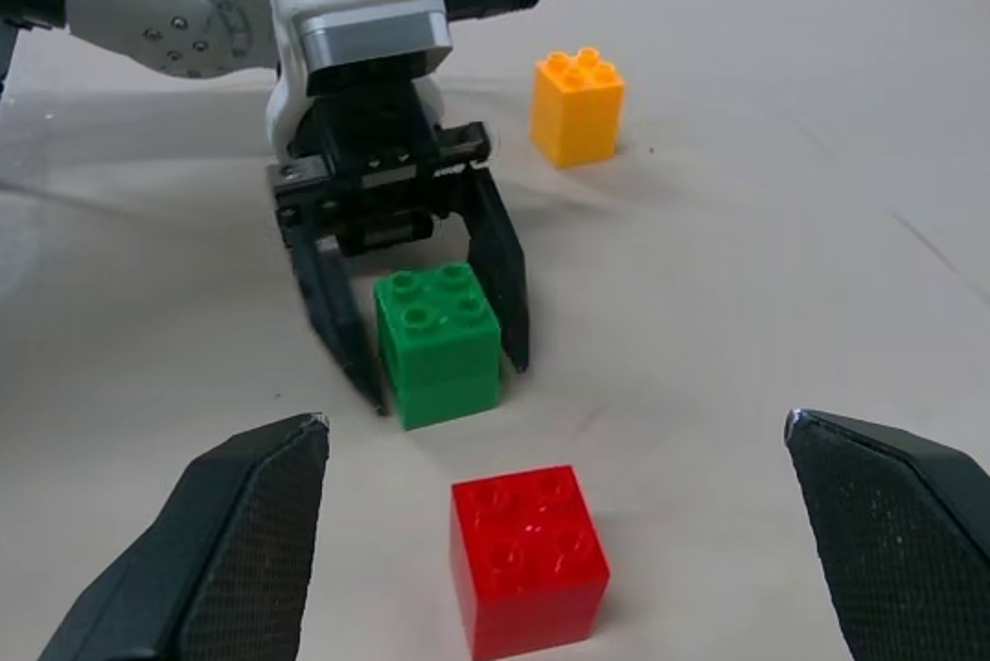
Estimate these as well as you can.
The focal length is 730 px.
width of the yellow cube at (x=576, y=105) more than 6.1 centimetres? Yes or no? No
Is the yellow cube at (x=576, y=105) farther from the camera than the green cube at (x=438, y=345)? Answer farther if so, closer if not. Farther
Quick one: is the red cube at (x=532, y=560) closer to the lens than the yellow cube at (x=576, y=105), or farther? Closer
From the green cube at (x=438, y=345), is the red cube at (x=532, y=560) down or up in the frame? Down
